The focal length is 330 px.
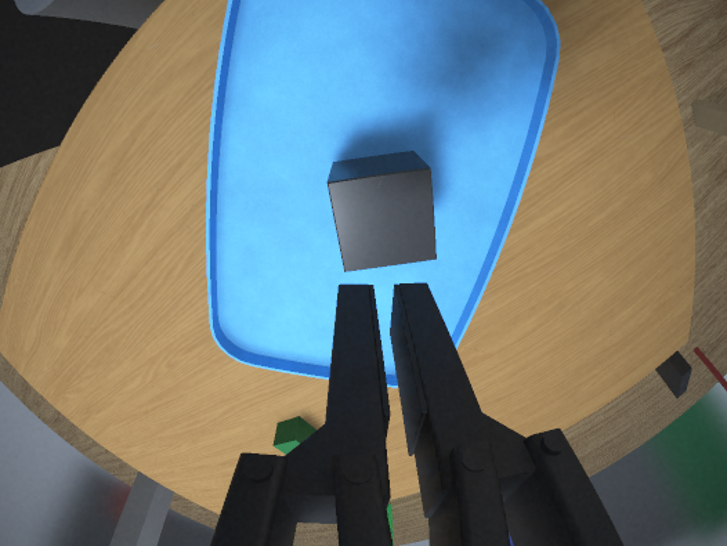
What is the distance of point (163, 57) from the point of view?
14.8cm

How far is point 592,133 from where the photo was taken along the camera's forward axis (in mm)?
179

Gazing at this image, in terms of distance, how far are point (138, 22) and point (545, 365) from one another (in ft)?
1.764

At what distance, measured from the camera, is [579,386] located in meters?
0.317

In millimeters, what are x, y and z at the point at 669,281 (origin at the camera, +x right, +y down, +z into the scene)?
(326, 15, 248)

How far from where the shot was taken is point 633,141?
0.591ft

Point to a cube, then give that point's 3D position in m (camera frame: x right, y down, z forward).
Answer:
(292,433), at (-0.069, 0.160, 0.299)

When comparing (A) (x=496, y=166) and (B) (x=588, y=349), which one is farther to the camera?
(B) (x=588, y=349)

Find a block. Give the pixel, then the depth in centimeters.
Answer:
(383, 210), 15.4 centimeters

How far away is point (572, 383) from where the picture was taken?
312 millimetres

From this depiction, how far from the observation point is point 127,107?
0.530ft

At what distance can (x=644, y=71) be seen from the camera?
5.95 inches

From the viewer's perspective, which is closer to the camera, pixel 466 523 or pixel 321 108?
pixel 466 523

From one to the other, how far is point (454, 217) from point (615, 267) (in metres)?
0.171

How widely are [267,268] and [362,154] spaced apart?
101 mm

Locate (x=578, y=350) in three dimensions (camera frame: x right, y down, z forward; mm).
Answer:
(219, 81, 284)

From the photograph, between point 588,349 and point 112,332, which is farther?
point 588,349

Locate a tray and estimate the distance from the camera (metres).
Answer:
(357,90), 0.166 metres

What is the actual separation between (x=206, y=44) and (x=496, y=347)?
316 mm

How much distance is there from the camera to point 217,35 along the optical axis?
14.6 cm
